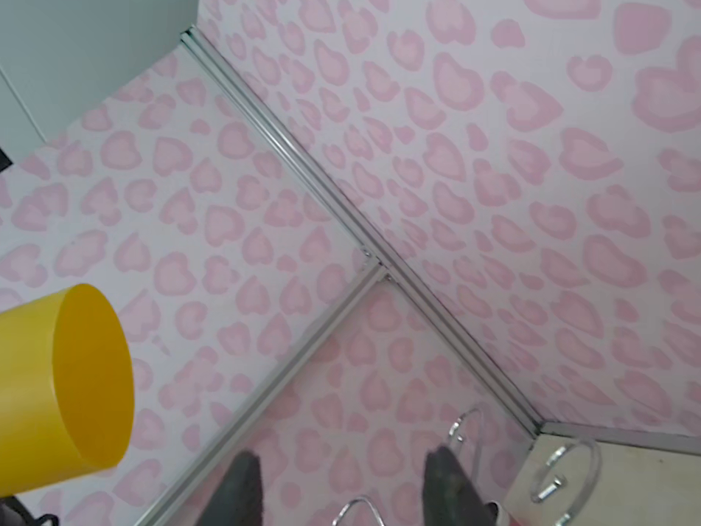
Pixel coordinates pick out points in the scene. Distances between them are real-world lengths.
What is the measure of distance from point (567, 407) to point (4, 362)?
2.791ft

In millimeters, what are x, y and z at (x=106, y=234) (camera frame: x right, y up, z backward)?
(-415, 47, -827)

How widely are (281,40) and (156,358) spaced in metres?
0.522

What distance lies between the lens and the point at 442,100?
1.979 ft

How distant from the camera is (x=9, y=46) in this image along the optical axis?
203.6 centimetres

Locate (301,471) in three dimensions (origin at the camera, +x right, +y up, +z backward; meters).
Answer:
(-0.084, -0.314, -0.860)

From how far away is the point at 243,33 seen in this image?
0.813m

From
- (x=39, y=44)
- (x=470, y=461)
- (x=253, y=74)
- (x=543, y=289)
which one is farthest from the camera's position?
(x=39, y=44)

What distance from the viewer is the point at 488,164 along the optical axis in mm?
622

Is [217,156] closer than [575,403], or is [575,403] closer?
[575,403]

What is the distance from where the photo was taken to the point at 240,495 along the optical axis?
8.4 cm

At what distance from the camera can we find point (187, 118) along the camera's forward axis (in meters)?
0.899

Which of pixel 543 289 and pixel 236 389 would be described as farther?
pixel 236 389

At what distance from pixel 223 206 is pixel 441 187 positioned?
0.404 meters

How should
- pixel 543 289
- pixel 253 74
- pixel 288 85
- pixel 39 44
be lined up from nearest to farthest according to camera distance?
1. pixel 543 289
2. pixel 288 85
3. pixel 253 74
4. pixel 39 44

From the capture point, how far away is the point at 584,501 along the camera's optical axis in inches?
27.58

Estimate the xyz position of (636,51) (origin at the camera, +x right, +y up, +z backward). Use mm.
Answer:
(241, 169, -407)

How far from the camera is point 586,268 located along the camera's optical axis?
620 mm

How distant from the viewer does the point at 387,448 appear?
35.69 inches

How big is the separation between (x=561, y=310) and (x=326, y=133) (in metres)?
0.450

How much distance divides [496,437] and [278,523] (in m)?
0.414

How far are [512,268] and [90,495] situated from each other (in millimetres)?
691

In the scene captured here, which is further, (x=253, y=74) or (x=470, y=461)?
(x=470, y=461)
